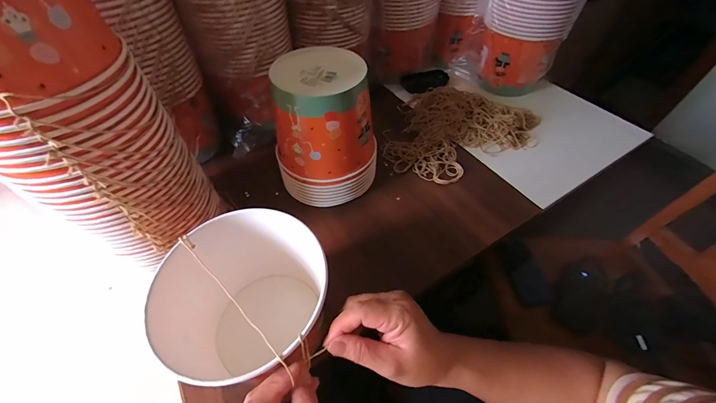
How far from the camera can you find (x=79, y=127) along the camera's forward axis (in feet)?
0.839

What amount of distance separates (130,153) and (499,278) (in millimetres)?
765

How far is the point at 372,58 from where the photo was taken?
63.4cm

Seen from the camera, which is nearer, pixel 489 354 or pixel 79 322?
pixel 489 354

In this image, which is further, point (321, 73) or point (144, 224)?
point (321, 73)

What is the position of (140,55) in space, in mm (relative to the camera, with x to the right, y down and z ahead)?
(-288, -192, 399)

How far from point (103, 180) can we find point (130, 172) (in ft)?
0.076

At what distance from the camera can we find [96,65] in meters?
0.260

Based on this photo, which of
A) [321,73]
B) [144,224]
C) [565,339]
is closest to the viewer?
[144,224]

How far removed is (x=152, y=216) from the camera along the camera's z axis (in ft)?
1.135

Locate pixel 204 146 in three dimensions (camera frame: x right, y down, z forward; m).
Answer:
(-0.275, -0.099, 0.539)

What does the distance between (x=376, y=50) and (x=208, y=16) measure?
0.320 meters

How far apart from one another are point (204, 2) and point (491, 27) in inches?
21.43

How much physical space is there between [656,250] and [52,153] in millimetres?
1147

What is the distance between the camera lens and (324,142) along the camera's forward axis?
0.410 m

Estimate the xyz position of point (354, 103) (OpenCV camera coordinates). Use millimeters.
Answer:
(-5, -128, 391)

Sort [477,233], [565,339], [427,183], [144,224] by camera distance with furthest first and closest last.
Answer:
[565,339] > [427,183] > [477,233] > [144,224]

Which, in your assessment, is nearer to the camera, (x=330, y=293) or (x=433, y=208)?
(x=330, y=293)

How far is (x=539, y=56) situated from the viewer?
63.8cm

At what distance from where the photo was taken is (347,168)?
0.453 meters

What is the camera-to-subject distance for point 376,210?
0.491 metres

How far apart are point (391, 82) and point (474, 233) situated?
41.1 cm

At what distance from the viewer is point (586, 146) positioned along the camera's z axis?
0.793 metres
